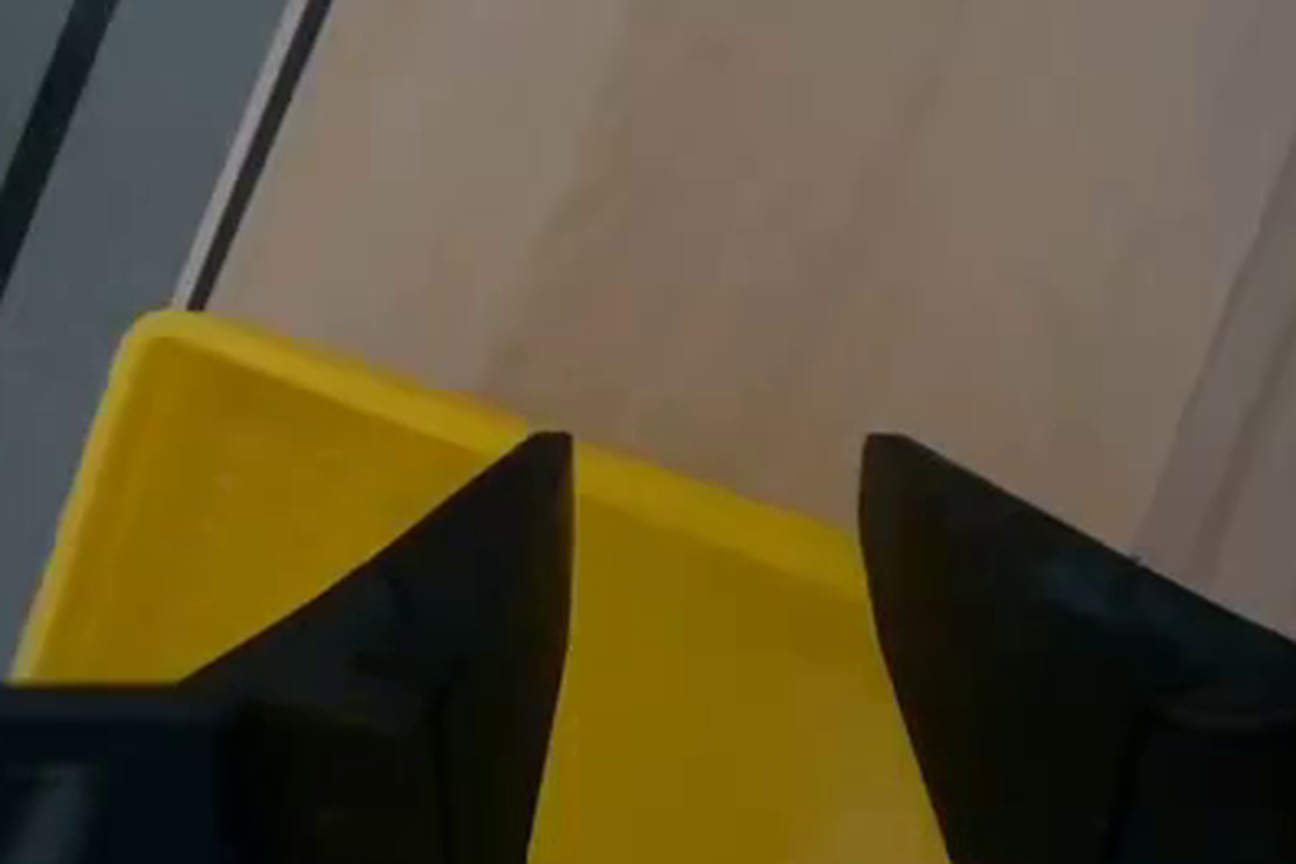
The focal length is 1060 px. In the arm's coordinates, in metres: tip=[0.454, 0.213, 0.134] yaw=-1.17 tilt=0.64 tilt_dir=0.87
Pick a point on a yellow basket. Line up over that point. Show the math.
Yellow basket: pixel (757, 669)
Spot straight below the gripper: (803, 504)
Gap right in the picture ≈ -0.021 m
Gap up in the picture ≈ -0.029 m
Picture right, in the arm's axes = (cos(yaw), sin(yaw)) = (cos(-1.17), sin(-1.17)) = (0.390, -0.921)
Picture up, in the arm's axes = (-sin(yaw), cos(yaw)) = (0.921, 0.390)
Move = gap right × picture right + gap up × picture up = -0.021 × (0.390, -0.921) + (-0.029) × (0.921, 0.390) = (-0.035, 0.008) m
Goal = tip + move = (0.454, 0.213) + (-0.035, 0.008) = (0.419, 0.221) m
Distance to move = √((-0.035)² + 0.008²) = 0.036 m
Lined up to begin with (within 0.02 m)? 0.036 ≥ 0.02, so no
